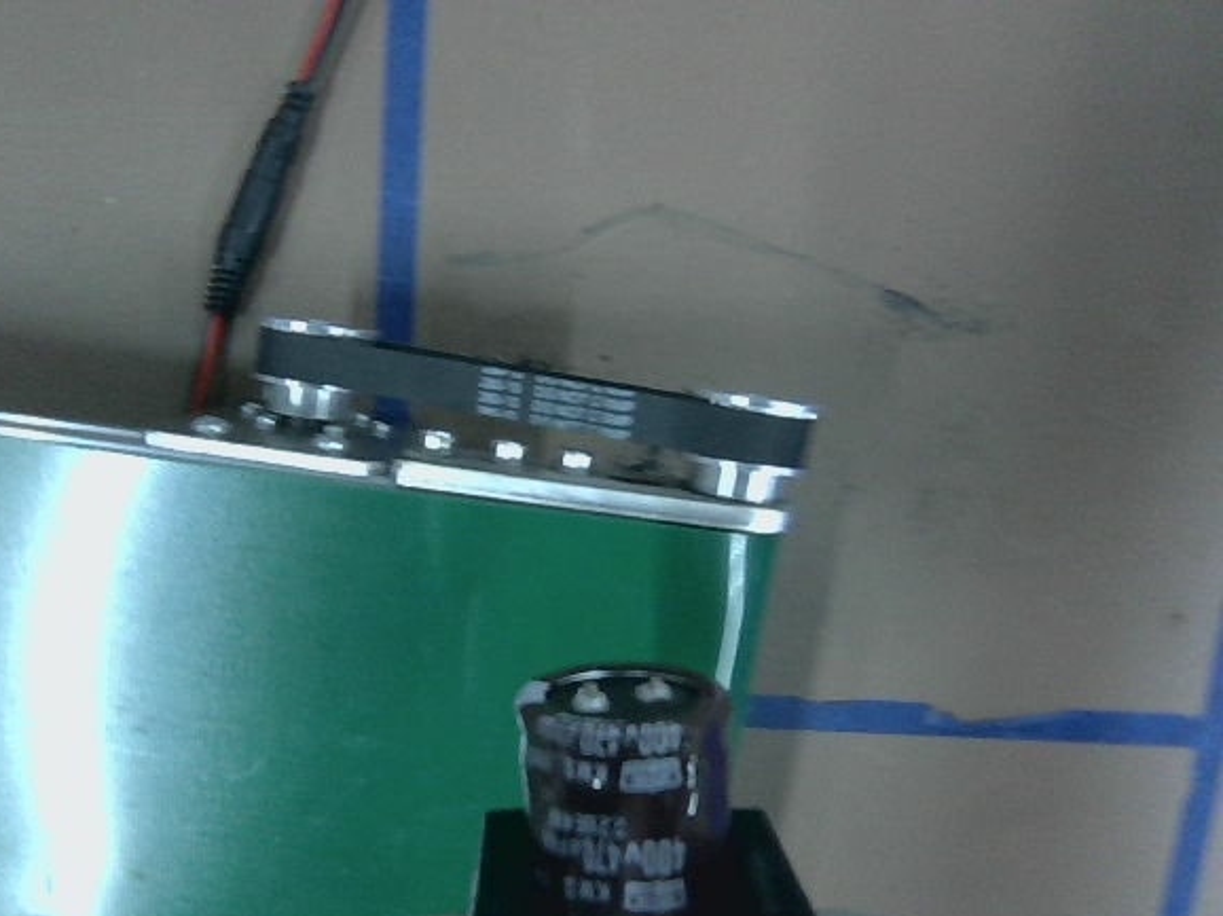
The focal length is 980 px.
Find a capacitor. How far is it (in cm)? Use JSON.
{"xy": [623, 741], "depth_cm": 13.9}
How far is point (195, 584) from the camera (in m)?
0.202
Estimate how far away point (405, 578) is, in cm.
20.2
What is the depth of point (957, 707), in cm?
28.1
